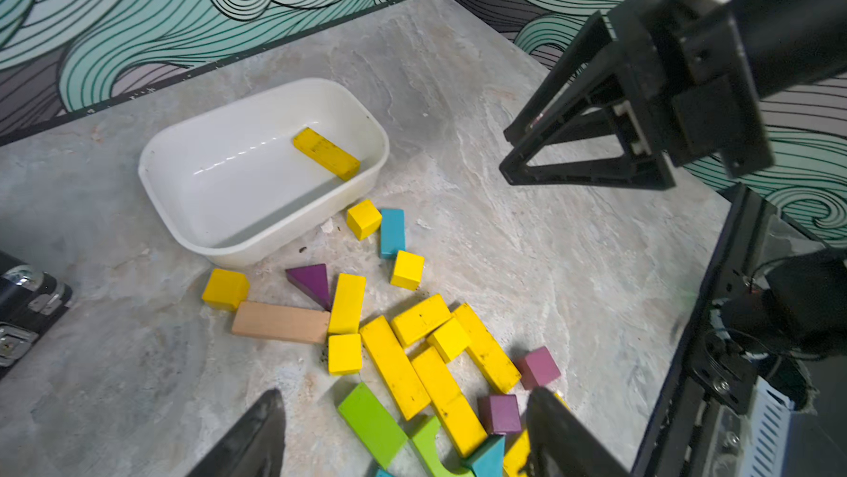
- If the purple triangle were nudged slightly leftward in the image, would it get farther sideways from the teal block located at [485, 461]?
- yes
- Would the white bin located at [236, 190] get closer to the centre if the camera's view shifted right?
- no
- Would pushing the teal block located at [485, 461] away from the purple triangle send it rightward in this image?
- yes
